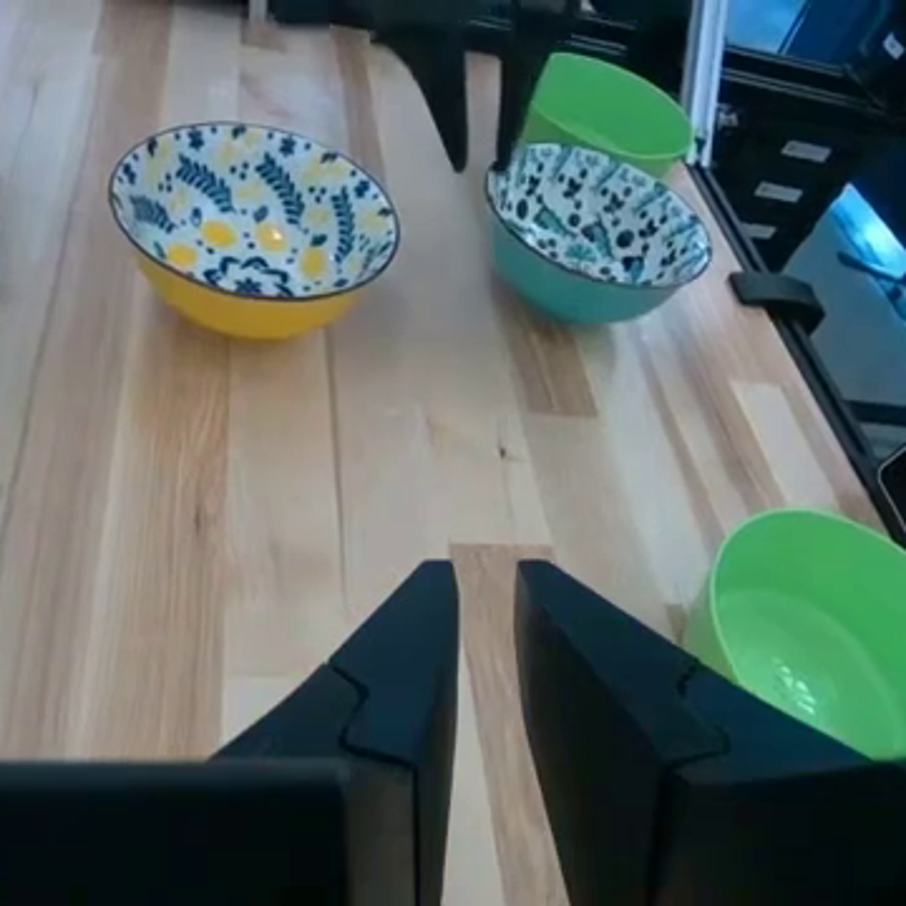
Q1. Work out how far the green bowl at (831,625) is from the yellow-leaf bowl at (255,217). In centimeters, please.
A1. ~32.1 cm.

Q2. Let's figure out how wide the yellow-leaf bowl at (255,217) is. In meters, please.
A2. ~0.115 m.

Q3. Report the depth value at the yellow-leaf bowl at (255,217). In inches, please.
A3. ~15.6 in.

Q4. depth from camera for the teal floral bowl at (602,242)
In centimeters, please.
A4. ~46.2 cm.

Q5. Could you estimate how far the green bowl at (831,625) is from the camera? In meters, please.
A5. ~0.344 m.

